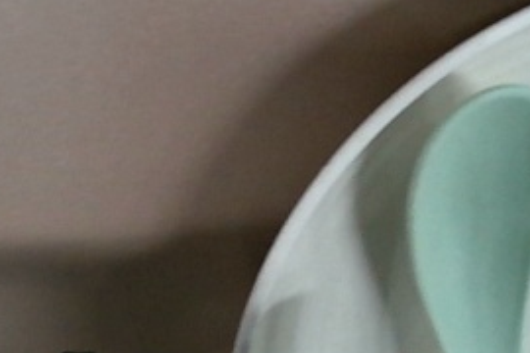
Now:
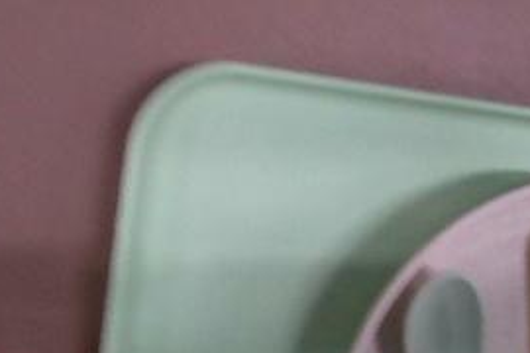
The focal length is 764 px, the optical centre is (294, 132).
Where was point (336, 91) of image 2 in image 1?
out of view
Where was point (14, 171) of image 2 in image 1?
out of view
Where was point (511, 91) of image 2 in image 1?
out of view
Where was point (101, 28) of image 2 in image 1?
out of view
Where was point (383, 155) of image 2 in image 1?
out of view
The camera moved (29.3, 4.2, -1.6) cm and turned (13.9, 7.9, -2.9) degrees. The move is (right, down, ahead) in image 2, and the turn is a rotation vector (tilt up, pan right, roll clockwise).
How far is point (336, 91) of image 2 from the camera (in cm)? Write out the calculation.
In image 1: out of view, so can't triangulate
Estimated depth: about 28.7 cm
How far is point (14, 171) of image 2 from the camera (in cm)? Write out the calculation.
In image 1: out of view, so can't triangulate
Estimated depth: about 25.8 cm
